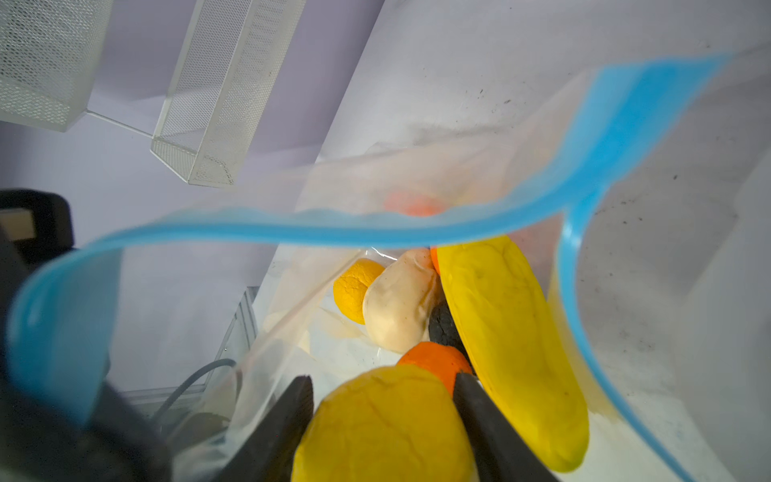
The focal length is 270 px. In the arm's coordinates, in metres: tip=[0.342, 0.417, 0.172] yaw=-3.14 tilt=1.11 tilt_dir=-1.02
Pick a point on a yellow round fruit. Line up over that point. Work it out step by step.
Yellow round fruit: pixel (384, 434)
Where the gripper would land: (377, 387)
Gap right in the picture ≈ 0.018 m
Gap up in the picture ≈ -0.008 m
Picture right, in the arm's axes = (cos(yaw), sin(yaw)) = (cos(-3.14), sin(-3.14)) = (-1.000, -0.002)
Picture up, in the arm's axes = (-sin(yaw), cos(yaw)) = (0.002, -1.000)
Move = gap right · picture right + gap up · picture up = 0.018 · (-1.000, -0.002) + (-0.008) · (0.002, -1.000) = (-0.018, 0.008) m
Goal = tip + move = (0.342, 0.417) + (-0.018, 0.008) = (0.324, 0.425) m
Distance to move = √((-0.018)² + 0.008²) = 0.01970 m
Lined up before moving (within 0.02 m)? 0.01970 < 0.02, so yes
